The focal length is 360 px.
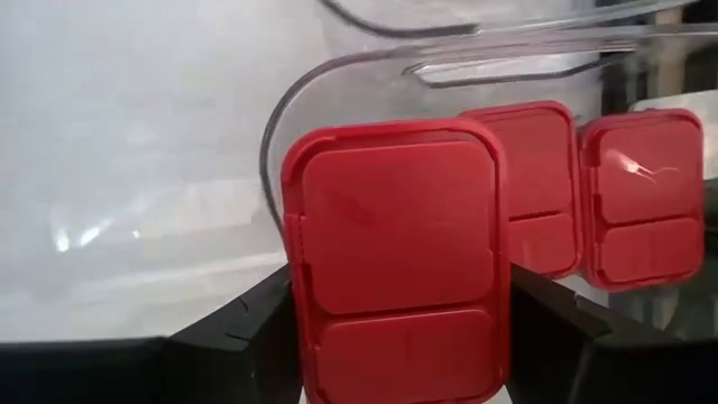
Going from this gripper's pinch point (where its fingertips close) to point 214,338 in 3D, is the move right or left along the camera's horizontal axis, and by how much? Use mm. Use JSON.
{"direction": "left", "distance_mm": 35}

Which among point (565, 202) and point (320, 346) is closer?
point (320, 346)

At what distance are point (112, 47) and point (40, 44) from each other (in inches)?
1.40

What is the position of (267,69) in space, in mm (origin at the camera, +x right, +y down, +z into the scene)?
(-52, -73, 198)

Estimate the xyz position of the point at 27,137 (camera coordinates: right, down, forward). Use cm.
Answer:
(-18.0, -3.5, 19.4)

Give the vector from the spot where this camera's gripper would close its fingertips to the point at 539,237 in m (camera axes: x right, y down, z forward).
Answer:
(0.052, -0.006, 0.022)

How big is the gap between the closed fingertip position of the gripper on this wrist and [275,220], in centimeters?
11.6

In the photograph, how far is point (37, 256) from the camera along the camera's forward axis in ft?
0.659

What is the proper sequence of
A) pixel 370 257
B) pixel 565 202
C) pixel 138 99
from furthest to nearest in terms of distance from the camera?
1. pixel 138 99
2. pixel 565 202
3. pixel 370 257

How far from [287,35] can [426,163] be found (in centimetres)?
15.7

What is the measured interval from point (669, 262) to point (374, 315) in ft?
0.412

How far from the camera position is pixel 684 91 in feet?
0.663

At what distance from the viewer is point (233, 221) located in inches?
8.11

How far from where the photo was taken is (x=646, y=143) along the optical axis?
5.02 inches

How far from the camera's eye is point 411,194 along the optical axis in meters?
0.075

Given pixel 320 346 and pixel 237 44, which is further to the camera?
pixel 237 44

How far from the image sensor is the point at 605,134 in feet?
0.412

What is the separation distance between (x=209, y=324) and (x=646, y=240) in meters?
0.148

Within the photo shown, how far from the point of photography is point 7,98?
0.626 feet

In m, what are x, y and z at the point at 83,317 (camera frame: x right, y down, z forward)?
(-0.160, 0.065, 0.206)

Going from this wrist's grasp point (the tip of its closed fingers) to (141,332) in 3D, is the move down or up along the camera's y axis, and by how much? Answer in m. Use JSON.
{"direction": "down", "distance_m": 0.056}

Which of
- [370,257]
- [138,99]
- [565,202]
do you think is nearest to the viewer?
[370,257]

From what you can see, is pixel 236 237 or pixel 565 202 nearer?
pixel 565 202

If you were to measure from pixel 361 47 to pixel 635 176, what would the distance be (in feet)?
0.467

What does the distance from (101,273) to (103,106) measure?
0.093 meters

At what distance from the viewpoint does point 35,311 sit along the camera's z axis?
204mm

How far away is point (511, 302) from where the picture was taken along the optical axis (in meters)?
0.081
